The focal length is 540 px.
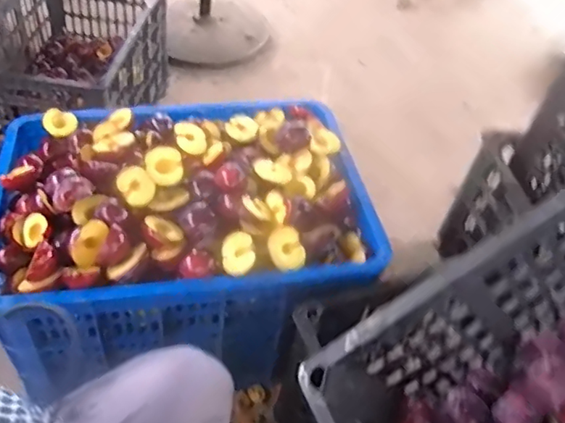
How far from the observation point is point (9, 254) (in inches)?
26.29

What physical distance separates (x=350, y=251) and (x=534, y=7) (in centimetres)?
152.7

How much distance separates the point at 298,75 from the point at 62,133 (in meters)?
0.84

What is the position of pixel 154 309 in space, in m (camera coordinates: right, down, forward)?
(-0.169, 0.126, 0.699)

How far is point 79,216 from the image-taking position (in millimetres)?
689

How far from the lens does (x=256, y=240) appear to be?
0.73 metres

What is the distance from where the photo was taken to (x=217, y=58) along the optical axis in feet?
5.08

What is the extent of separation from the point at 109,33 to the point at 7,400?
119.7cm

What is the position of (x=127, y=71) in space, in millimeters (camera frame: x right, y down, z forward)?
(-339, -307, 1118)

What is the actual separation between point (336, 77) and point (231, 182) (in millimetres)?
877

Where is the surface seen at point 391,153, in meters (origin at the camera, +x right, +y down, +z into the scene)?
(0.256, -0.145, 1.316)

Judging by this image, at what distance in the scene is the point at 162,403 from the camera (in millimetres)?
527

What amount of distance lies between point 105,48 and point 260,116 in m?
0.65

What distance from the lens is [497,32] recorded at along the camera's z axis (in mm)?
1789

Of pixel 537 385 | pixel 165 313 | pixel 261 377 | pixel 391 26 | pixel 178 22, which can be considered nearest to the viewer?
pixel 537 385

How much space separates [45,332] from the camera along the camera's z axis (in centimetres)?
69.0

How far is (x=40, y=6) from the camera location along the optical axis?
1.27m

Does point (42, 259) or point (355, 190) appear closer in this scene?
point (42, 259)

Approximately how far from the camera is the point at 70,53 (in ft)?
4.29

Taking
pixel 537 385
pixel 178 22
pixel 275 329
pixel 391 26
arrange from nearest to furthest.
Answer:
pixel 537 385
pixel 275 329
pixel 178 22
pixel 391 26

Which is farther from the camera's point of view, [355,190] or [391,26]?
[391,26]

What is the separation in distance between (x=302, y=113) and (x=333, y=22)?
1.02m

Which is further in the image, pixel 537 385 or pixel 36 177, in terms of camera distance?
pixel 36 177
